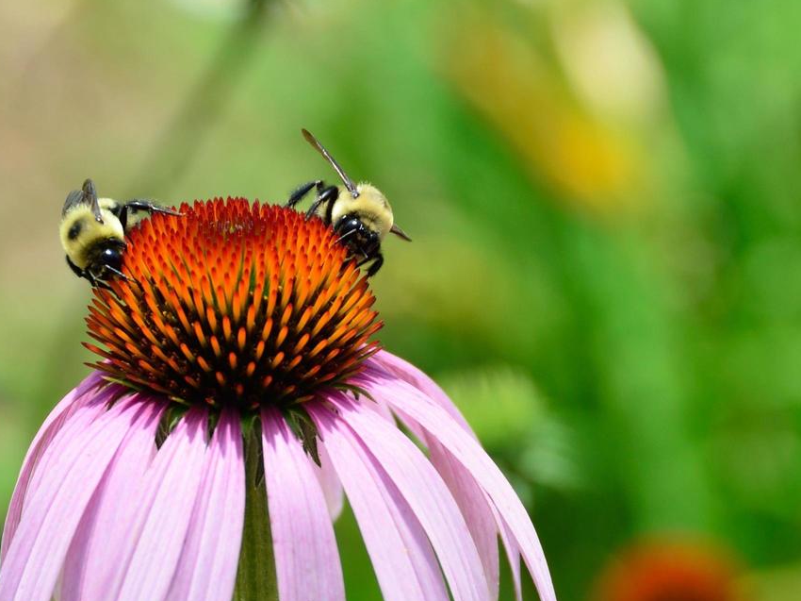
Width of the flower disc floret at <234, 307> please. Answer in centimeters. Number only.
3.3
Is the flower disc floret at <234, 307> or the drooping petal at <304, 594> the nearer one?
drooping petal
